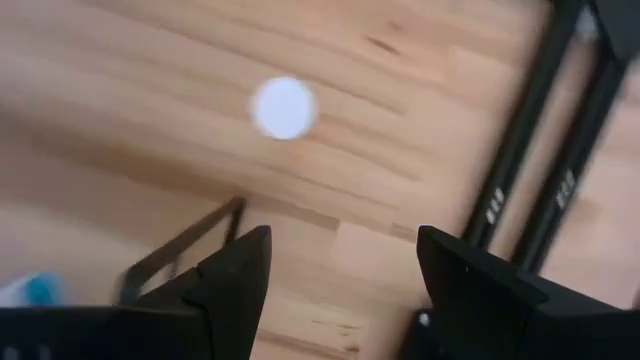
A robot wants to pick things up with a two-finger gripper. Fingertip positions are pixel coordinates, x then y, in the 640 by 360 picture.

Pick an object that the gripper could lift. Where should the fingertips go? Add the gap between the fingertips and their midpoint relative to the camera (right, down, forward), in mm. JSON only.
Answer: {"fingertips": [[260, 140], [315, 85]], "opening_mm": 65, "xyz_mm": [-24, -57, 271]}

